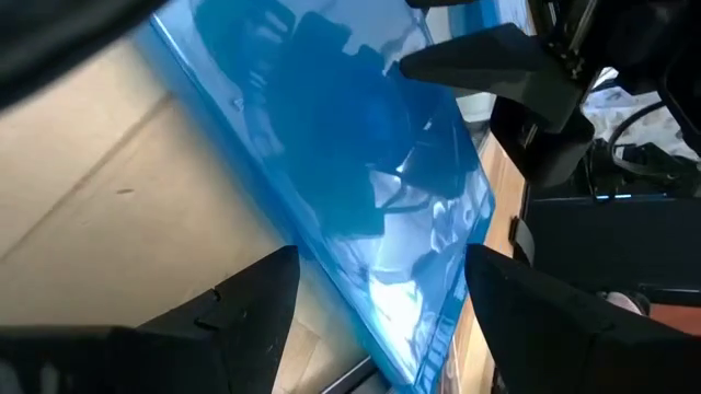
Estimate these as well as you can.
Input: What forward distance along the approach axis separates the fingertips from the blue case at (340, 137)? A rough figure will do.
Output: 2 inches along the approach axis.
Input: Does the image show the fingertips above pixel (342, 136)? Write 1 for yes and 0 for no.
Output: 0.
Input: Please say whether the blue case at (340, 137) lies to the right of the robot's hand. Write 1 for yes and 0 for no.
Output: 0
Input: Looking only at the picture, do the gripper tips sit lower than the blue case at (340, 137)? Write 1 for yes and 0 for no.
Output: 1.
